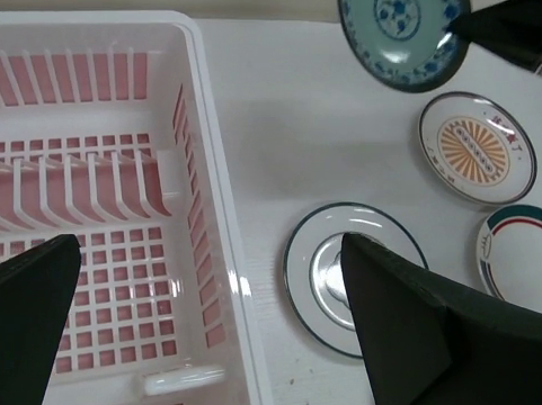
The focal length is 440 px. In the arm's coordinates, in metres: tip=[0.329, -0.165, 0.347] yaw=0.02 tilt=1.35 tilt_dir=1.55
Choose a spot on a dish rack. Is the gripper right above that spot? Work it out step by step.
Dish rack: pixel (19, 127)
Spot straight below the gripper: (158, 353)
Offset right in the picture ≈ -0.169 m
Offset up in the picture ≈ 0.234 m
Picture right, in the arm's axes = (cos(yaw), sin(yaw)) = (cos(0.02), sin(0.02)) = (1.000, 0.020)
Picture up, in the arm's axes = (-sin(yaw), cos(yaw)) = (-0.020, 1.000)
Move = offset right × picture right + offset up × picture up = -0.169 × (1.000, 0.020) + 0.234 × (-0.020, 1.000) = (-0.174, 0.231) m
New position = tip + move = (0.329, -0.165) + (-0.174, 0.231) = (0.155, 0.066) m
Length of the move = √((-0.174)² + 0.231²) = 0.289 m
Lined up (within 0.02 m)? 0.289 ≥ 0.02, so no
